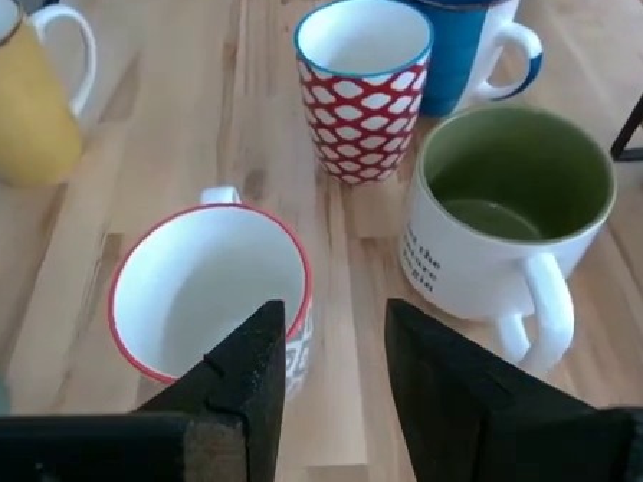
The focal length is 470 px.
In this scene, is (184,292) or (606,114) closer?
(184,292)

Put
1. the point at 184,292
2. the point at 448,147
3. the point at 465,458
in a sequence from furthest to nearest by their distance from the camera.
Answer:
the point at 448,147, the point at 184,292, the point at 465,458

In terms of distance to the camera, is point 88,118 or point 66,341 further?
point 88,118

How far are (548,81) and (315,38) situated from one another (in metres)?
0.228

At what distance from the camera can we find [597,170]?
24.3 centimetres

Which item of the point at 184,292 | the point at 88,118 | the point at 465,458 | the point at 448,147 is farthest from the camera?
the point at 88,118

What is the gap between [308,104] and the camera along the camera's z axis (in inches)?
11.96

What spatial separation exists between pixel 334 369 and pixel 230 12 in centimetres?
41.6

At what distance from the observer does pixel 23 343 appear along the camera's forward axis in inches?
11.41

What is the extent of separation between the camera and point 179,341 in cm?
24.5

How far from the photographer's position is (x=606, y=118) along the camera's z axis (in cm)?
38.3

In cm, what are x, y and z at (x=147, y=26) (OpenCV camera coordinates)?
(-19.3, -23.7, 50.1)

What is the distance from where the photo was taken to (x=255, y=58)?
455 millimetres

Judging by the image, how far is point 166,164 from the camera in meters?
0.377

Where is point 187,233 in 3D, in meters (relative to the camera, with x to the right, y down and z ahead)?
(-0.063, -0.003, 0.216)

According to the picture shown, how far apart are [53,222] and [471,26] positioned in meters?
0.333

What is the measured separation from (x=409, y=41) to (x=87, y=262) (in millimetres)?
268

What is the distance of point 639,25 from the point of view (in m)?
0.451

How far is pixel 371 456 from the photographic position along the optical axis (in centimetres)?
24.7

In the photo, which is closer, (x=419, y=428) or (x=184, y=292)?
(x=419, y=428)

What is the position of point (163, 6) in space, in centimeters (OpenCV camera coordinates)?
(-18.3, -27.0, 52.3)

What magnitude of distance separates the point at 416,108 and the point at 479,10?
7.5 centimetres

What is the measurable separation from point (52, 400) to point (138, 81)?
12.12 inches
